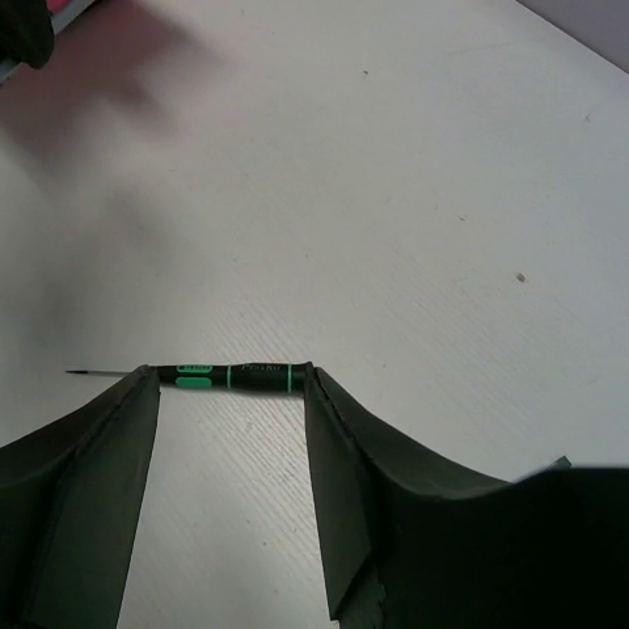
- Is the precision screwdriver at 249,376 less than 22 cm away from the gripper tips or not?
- yes
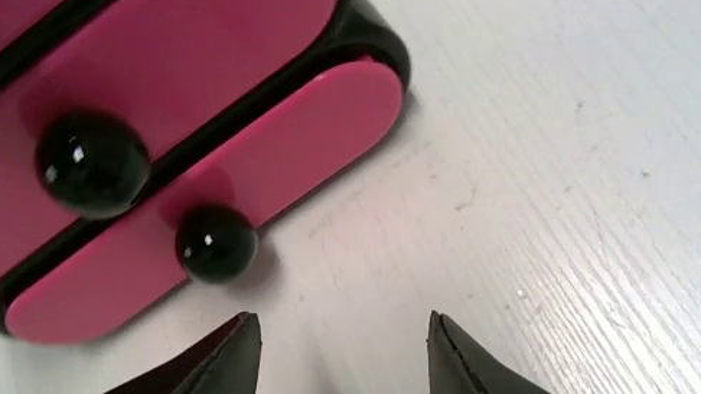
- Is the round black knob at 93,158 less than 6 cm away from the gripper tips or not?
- no
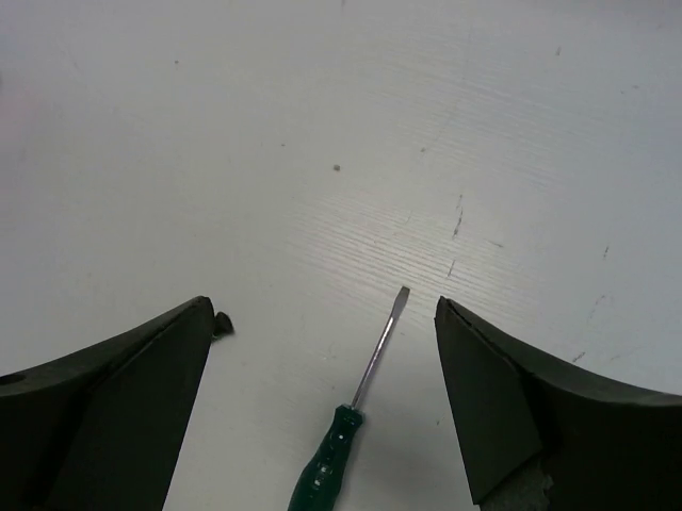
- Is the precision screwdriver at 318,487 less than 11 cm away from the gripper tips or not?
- no
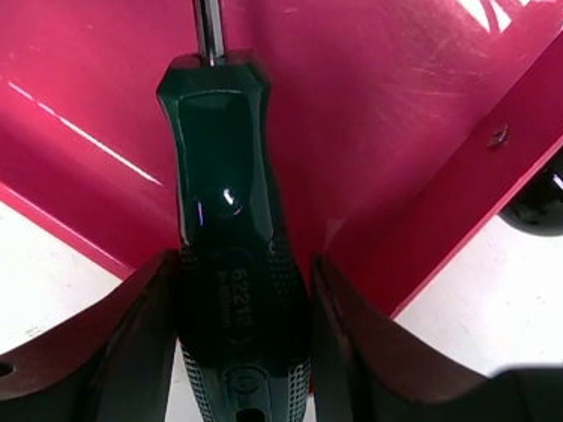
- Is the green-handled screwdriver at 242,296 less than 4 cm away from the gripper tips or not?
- yes
